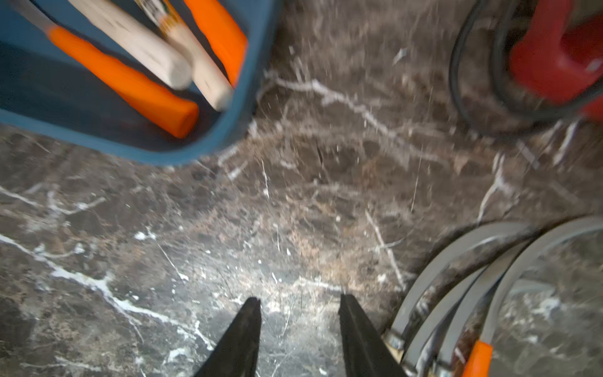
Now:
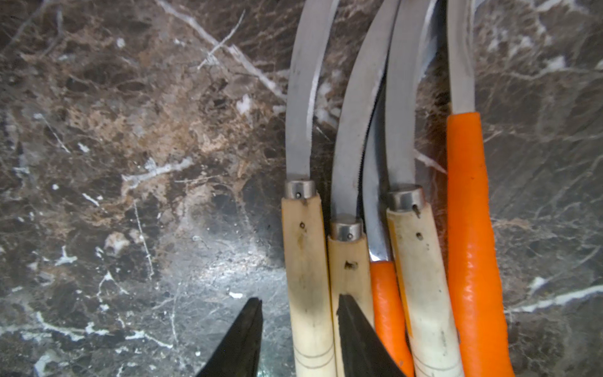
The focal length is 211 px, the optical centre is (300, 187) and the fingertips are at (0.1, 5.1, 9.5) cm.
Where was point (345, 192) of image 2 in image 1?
[415, 351]
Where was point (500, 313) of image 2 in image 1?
out of view
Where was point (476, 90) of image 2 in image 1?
[494, 334]
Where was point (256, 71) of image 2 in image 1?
[395, 266]
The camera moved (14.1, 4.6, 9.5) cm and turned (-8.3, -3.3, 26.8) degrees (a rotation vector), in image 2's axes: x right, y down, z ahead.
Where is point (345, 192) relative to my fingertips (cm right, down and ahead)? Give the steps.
Same point in image 1: (415, 351)
Lens distortion: small
Without the rotation = (415, 351) rotated by (8.3, 3.3, -26.8) degrees = (475, 246)
Shift in x = 475 - 345 = 130 px
Pixels from centre = 475 - 300 = 175 px
Depth = (focal length * move right - pixels from centre * move ahead) / shift = (211 * 14.1 - 175 * 9.5) / 130 = (2975.1 - 1662.5) / 130 = 1312.6 / 130 = 10.1 cm
Right of the camera = (x - centre x) * depth / focal length = (345 - 300) * 10.1 / 211 = 2.2 cm
Down from the camera = (y - centre y) * depth / focal length = (192 - 187) * 10.1 / 211 = 0.2 cm
Offset = (right, down, depth) - fingertips = (2.2, 0.2, 10.1) - (0.1, 5.1, 9.5) = (2.1, -4.9, 0.6) cm
Between the fingers? no
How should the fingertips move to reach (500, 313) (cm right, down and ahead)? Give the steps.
Same point in image 1: out of view, so can't triangulate
Depth by eye ~ 10.7 cm
Right of the camera ~ 10.2 cm
Down from the camera ~ 6.0 cm
Offset = (right, down, depth) - fingertips = (10.2, 6.0, 10.7) - (0.1, 5.1, 9.5) = (10.1, 0.9, 1.2) cm
Between the fingers? no
